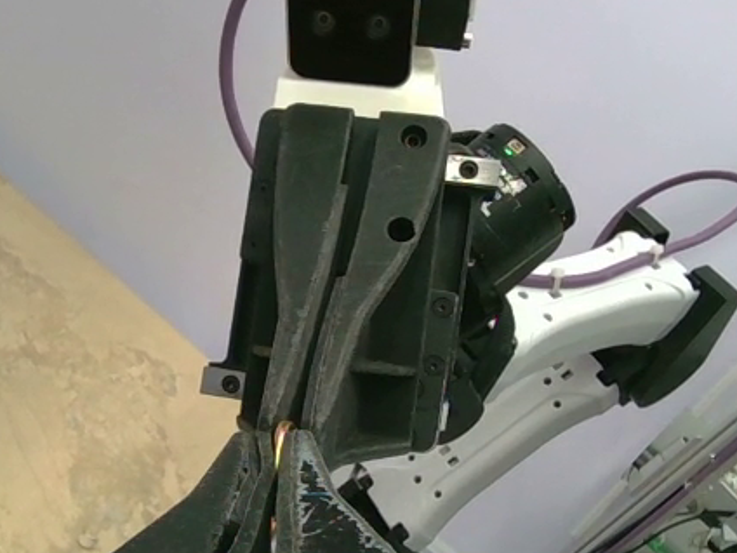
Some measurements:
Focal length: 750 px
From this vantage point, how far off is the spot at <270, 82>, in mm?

814 mm

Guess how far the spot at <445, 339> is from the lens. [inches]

9 in

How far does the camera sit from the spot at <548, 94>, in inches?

30 in

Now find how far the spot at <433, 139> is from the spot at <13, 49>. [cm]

81 cm

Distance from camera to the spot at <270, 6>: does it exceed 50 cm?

Yes

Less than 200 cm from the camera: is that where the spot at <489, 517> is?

Yes

